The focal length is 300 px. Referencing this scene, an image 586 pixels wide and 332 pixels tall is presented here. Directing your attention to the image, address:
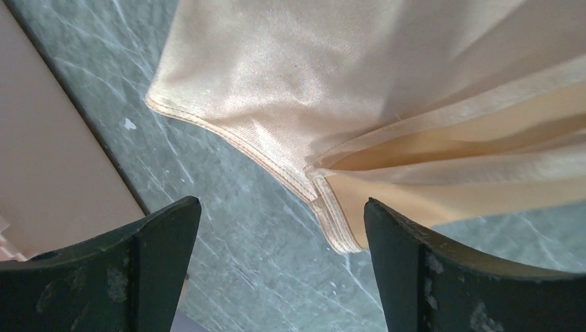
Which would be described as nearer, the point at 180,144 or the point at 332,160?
the point at 332,160

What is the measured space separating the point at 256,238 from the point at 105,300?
199mm

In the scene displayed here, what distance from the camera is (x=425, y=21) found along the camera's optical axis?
0.412 feet

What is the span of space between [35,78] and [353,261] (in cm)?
27.9

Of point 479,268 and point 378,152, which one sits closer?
point 479,268

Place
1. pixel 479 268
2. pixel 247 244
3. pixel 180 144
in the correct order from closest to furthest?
pixel 479 268, pixel 180 144, pixel 247 244

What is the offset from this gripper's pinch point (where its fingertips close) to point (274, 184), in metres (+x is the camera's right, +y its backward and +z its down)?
(-0.007, -0.072, -0.005)

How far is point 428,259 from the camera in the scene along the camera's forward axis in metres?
0.08

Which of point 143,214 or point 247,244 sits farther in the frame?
point 143,214

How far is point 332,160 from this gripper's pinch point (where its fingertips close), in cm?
5.1

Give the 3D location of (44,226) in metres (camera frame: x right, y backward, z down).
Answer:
(-0.177, -0.211, 0.042)

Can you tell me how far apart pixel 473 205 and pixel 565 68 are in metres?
0.07

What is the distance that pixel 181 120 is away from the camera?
0.697ft

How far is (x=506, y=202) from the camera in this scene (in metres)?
0.14

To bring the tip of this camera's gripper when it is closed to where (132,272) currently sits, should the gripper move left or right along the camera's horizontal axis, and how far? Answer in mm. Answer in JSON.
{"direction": "left", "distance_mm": 41}

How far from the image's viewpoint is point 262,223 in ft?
0.83

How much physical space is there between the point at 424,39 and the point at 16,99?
0.26 metres

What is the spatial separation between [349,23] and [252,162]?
0.11m

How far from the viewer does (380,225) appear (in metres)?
0.12

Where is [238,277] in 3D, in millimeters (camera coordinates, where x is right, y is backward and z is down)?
(-59, -329, 121)

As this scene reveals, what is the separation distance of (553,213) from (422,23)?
0.402ft

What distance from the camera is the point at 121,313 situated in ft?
0.27

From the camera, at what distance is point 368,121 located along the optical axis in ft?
0.53

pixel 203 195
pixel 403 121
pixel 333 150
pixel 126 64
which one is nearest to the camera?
pixel 403 121

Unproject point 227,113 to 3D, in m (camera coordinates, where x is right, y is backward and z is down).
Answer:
(-0.042, -0.191, -0.035)

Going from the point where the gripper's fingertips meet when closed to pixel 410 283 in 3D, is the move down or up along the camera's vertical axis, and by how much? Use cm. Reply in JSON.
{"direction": "down", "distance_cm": 1.8}

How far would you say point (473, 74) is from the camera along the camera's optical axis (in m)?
0.13
